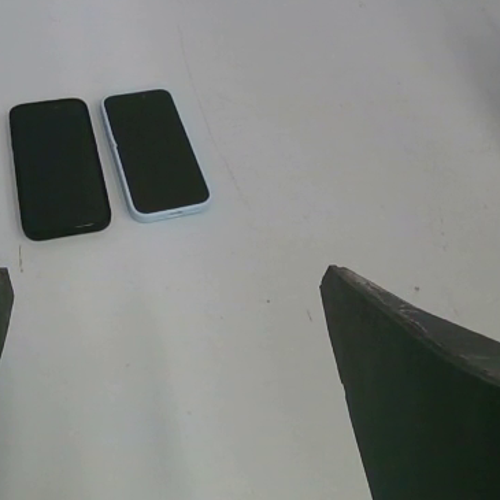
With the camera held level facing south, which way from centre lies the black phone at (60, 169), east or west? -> East.
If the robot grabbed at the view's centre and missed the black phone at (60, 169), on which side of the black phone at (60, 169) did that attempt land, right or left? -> Right.
